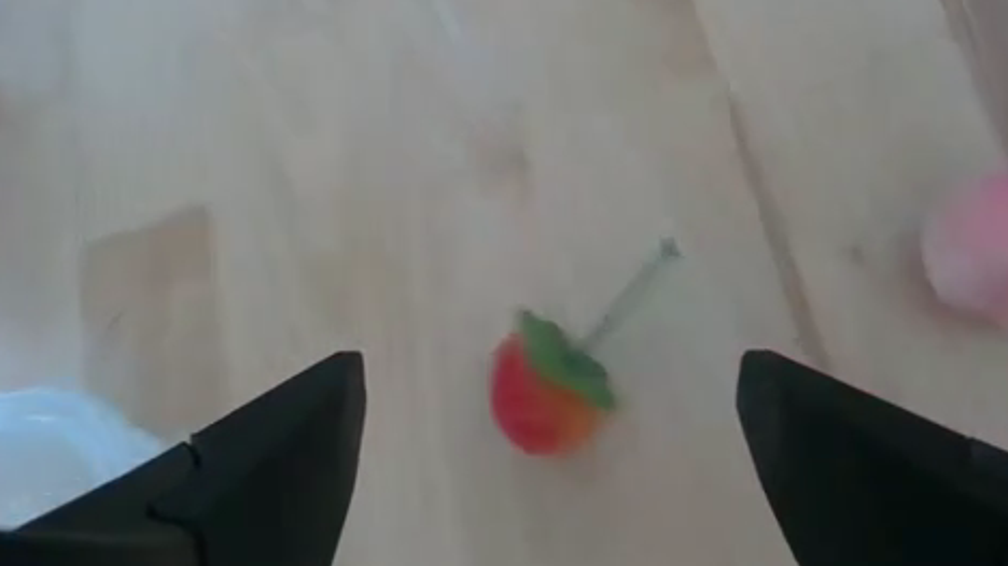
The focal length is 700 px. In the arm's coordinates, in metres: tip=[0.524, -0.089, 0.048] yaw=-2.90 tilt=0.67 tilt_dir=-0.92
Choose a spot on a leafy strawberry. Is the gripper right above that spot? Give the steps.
Leafy strawberry: pixel (552, 390)
Where the gripper would land: (598, 403)
Error right in the image ≈ -0.008 m
Error up in the image ≈ 0.002 m
Image right, in the arm's axes = (cos(yaw), sin(yaw)) = (cos(-2.90), sin(-2.90)) = (-0.971, -0.239)
Image up, in the arm's axes = (-sin(yaw), cos(yaw)) = (0.239, -0.971)
Move = error right * image right + error up * image up = -0.008 * (-0.971, -0.239) + 0.002 * (0.239, -0.971) = (0.008, 0.000) m
Target = tip + move = (0.524, -0.089) + (0.008, 0.000) = (0.532, -0.089) m
Distance to move = sqrt(0.008^2 + 0.000^2) = 0.008 m
Lined up (within 0.02 m)? 0.008 < 0.02, so yes
